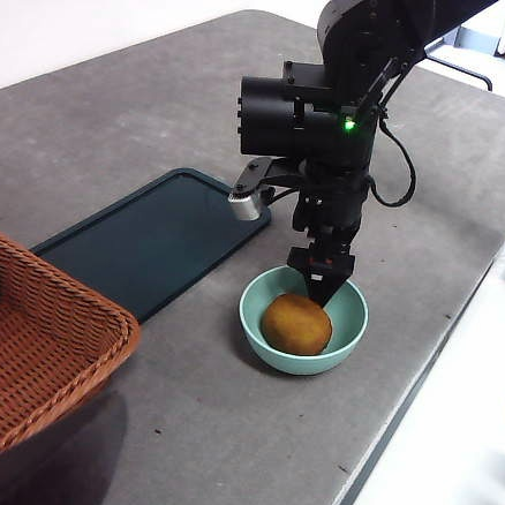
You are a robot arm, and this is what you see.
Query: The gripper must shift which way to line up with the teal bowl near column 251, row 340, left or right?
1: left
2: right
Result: 1
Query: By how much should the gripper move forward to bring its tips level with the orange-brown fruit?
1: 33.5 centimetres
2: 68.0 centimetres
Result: 1
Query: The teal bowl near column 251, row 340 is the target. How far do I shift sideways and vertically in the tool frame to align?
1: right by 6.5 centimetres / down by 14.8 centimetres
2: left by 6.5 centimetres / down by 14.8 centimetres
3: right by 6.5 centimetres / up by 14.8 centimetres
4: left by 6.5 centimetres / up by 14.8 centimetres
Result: 2
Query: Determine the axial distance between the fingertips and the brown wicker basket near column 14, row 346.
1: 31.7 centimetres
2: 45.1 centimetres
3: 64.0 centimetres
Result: 1
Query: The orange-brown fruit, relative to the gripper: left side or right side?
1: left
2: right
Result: 1
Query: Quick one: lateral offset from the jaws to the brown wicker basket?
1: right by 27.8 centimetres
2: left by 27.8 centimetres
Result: 2
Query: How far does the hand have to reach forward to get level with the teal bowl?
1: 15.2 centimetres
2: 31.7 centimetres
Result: 2
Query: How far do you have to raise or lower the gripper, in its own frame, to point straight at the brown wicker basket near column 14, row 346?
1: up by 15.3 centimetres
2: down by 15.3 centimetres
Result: 2
